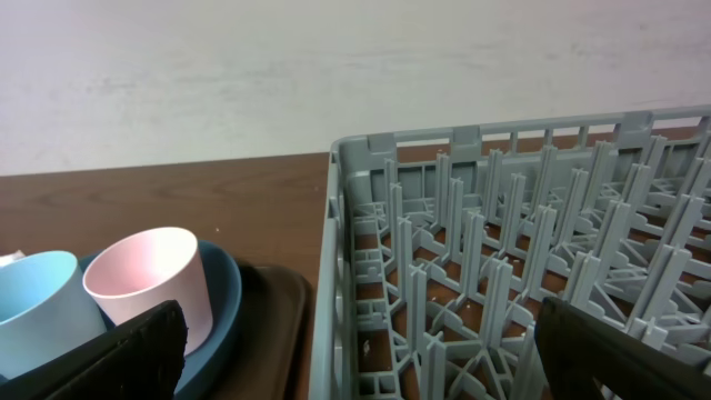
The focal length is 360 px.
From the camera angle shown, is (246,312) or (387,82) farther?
(387,82)

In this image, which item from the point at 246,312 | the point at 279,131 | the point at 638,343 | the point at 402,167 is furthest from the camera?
the point at 279,131

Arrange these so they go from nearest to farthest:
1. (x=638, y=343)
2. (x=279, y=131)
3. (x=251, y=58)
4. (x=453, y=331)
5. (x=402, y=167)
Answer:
(x=638, y=343), (x=453, y=331), (x=402, y=167), (x=251, y=58), (x=279, y=131)

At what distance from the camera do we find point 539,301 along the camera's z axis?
0.299m

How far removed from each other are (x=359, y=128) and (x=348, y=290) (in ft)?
1.231

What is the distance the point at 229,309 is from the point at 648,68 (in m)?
0.668

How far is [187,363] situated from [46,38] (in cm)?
56.4

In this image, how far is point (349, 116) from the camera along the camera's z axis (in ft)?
1.911

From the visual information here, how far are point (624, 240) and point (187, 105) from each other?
61.1 centimetres

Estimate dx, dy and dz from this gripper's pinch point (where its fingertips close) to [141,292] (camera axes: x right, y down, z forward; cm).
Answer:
(-13.2, 2.4, 12.9)

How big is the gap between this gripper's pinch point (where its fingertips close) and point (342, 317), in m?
0.121

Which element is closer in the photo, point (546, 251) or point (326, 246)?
point (326, 246)

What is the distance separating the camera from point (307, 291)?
336mm

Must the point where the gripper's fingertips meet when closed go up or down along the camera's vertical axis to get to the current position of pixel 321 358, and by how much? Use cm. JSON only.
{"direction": "down", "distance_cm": 3.8}

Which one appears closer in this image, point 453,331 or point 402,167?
point 453,331

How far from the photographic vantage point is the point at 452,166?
41.2 centimetres

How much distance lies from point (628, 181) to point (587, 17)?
0.976 feet

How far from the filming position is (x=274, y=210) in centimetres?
47.0

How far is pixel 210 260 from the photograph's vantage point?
0.320 metres

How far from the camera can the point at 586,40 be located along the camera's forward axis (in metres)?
0.524

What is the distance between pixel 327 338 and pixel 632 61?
629 mm

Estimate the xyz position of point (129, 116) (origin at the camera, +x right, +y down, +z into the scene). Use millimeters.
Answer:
(-369, -136, 592)

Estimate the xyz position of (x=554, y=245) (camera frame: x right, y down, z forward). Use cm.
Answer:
(20.0, 4.6, 35.4)

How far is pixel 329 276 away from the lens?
0.208m

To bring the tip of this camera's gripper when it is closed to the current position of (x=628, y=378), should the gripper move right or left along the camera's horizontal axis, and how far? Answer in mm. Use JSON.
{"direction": "right", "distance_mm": 50}

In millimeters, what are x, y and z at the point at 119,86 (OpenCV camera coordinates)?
(-371, -179, 569)

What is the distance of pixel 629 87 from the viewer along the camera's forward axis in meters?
0.553
